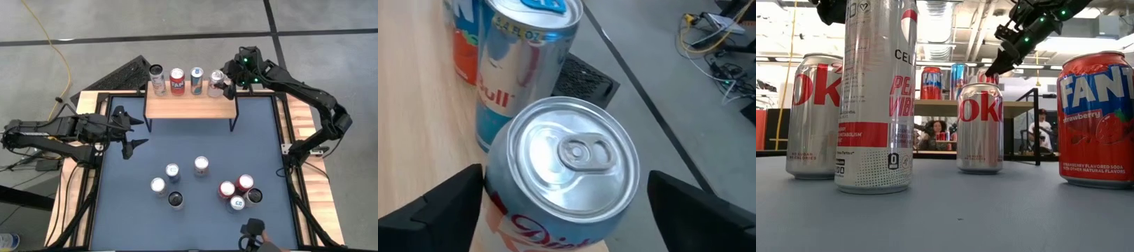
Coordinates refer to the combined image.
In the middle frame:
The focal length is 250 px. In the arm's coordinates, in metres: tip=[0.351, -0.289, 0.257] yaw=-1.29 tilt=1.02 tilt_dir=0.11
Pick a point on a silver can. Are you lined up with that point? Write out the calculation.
Silver can: at (559, 184)
Going straight down, the gripper lands at: (570, 181)
Offset right in the picture ~ -0.012 m
Offset up in the picture ~ -0.011 m
Picture right, in the arm's axes = (cos(yaw), sin(yaw)) = (cos(-1.29), sin(-1.29)) = (0.277, -0.961)
Picture up, in the arm's axes = (-sin(yaw), cos(yaw)) = (0.961, 0.277)
Move = offset right * picture right + offset up * picture up = -0.012 * (0.277, -0.961) + (-0.011) * (0.961, 0.277) = (-0.014, 0.008) m
Goal = tip + move = (0.351, -0.289) + (-0.014, 0.008) = (0.337, -0.281) m
Distance to move = sqrt((-0.014)**2 + 0.008**2) = 0.016 m
Lined up (within 0.02 m)? 0.016 < 0.02, so yes
